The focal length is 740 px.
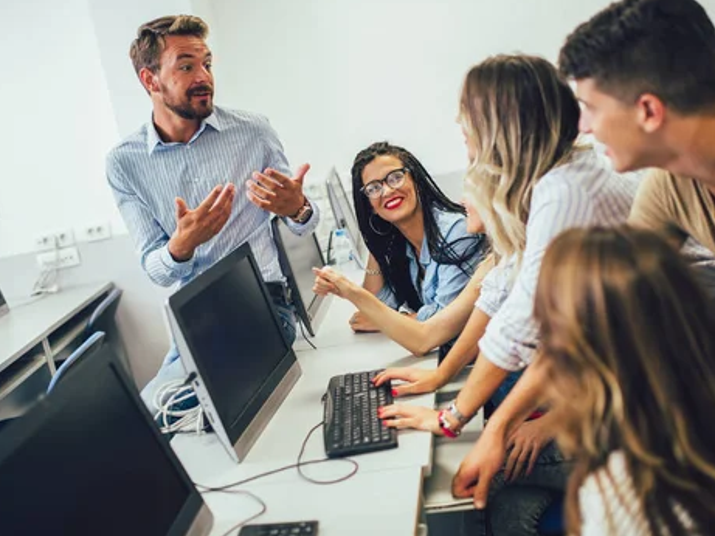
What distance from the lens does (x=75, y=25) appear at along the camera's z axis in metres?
3.70

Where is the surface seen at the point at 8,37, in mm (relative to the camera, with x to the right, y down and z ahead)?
(-1780, -1175, 3741)

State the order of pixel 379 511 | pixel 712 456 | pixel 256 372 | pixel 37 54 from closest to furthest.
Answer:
1. pixel 712 456
2. pixel 379 511
3. pixel 256 372
4. pixel 37 54

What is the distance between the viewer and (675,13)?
1.23 meters

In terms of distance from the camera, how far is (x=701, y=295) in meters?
0.94

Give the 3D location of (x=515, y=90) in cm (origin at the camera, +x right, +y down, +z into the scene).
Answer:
(32, -35, 150)

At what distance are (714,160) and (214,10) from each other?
297cm

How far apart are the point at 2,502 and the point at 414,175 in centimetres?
158

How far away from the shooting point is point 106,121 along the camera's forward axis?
3.78 meters

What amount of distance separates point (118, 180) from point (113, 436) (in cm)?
146

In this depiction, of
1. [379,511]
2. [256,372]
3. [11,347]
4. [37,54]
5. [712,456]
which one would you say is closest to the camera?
[712,456]

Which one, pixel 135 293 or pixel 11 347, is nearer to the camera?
pixel 11 347

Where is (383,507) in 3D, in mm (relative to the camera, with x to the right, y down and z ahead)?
(46, 416, 1289)

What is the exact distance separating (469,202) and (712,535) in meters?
1.00

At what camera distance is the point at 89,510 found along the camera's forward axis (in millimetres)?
1005

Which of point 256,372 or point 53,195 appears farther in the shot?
point 53,195

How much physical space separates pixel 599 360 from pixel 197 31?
182 centimetres

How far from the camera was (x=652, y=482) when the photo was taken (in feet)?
3.00

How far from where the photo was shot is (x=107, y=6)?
343 centimetres

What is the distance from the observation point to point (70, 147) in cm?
383

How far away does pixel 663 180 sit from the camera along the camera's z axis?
1433mm

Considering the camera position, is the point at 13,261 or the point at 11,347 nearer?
the point at 11,347

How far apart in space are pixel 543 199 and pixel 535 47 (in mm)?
2371
